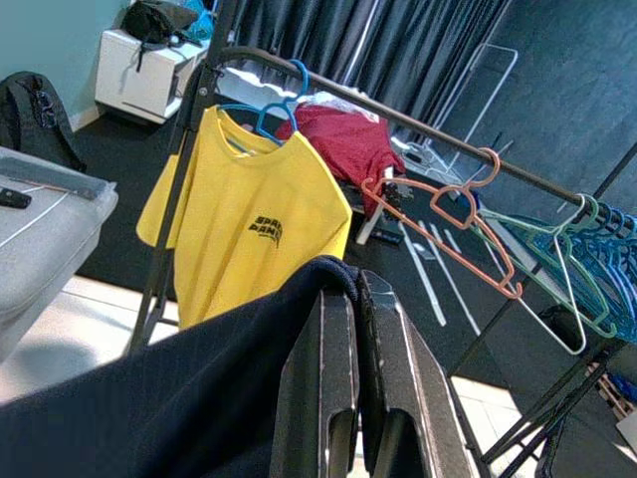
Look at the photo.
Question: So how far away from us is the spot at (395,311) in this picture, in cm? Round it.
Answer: Depth: 9 centimeters.

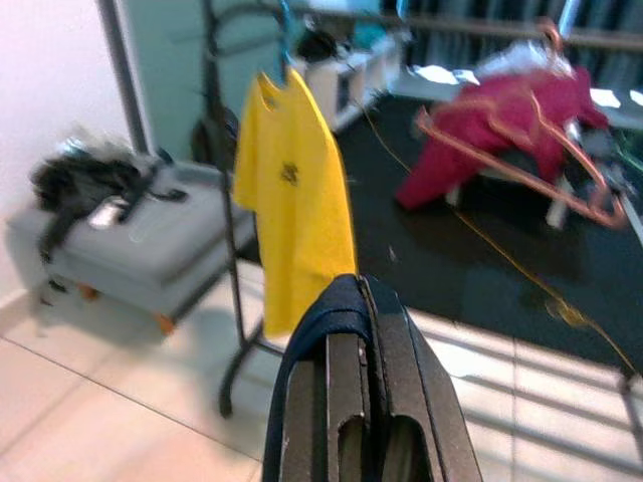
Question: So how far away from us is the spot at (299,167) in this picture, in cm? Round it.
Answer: Depth: 61 centimeters.

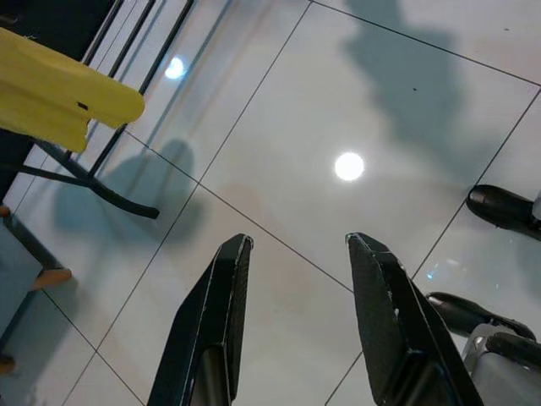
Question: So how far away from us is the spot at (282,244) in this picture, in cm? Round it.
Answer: Depth: 77 centimeters.

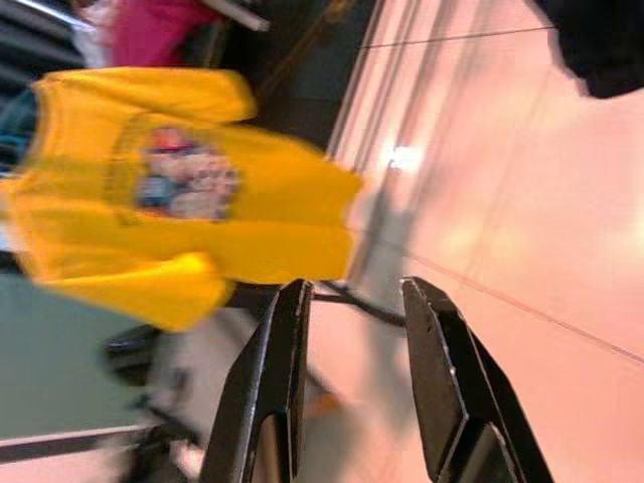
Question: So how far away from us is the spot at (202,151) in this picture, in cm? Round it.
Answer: Depth: 65 centimeters.

